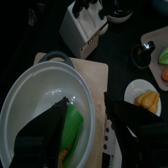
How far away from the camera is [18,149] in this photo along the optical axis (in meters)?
0.067

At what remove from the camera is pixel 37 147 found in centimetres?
6.8

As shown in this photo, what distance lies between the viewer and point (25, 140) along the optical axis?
0.225 feet

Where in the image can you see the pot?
[39, 99]

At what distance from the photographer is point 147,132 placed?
2.84 inches

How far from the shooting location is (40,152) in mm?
68

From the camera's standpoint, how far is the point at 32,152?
6.8cm

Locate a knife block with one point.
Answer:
(82,29)

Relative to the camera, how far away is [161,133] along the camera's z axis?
73 millimetres

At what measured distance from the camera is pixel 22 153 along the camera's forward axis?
0.068 m

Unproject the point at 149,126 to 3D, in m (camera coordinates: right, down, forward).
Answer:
(0.047, 0.022, 0.073)

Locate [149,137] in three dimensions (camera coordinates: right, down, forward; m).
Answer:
(0.046, 0.028, 0.072)

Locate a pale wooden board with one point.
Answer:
(98, 75)
